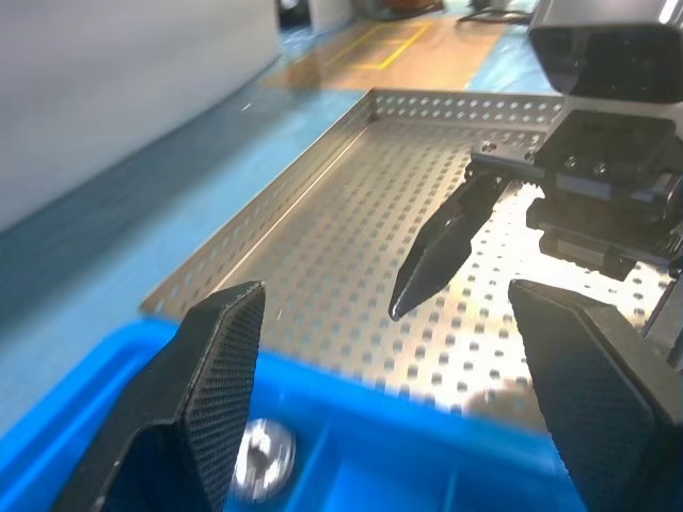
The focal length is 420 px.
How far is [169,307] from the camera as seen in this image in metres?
0.298

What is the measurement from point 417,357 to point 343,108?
41.7cm

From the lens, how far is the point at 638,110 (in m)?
0.137

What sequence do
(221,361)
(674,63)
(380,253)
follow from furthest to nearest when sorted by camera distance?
(380,253)
(674,63)
(221,361)

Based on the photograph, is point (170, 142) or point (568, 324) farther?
point (170, 142)

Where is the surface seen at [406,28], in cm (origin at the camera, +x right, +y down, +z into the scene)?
(13.2, -48.2, 85.2)

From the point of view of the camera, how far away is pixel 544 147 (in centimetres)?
15.6

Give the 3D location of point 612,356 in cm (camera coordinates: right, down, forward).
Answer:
(4.4, 1.6, 6.8)

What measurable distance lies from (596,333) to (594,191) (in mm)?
93

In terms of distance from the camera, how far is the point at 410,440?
0.531 ft

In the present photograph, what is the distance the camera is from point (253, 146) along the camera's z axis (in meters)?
0.518

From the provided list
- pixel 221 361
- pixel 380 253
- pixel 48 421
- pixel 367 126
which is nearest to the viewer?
pixel 221 361

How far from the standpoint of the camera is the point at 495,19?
79.0cm

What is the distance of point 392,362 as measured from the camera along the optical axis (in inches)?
10.06

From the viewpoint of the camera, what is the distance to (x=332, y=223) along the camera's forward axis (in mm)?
376

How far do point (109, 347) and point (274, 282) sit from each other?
0.136 meters

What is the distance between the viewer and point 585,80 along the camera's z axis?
13.7 cm

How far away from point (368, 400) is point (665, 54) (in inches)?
5.94

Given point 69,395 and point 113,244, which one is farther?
point 113,244

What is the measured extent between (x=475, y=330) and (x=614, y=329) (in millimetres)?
199

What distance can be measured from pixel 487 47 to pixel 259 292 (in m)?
0.730

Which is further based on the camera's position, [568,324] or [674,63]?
[674,63]

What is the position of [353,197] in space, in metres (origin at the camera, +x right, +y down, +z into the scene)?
(0.011, -0.061, 0.403)
